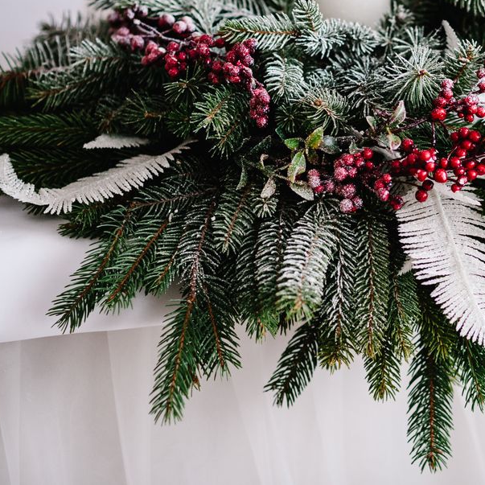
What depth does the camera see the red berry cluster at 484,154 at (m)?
0.913
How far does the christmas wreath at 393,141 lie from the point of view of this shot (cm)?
90.4
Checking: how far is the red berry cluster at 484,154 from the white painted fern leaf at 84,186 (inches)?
11.6
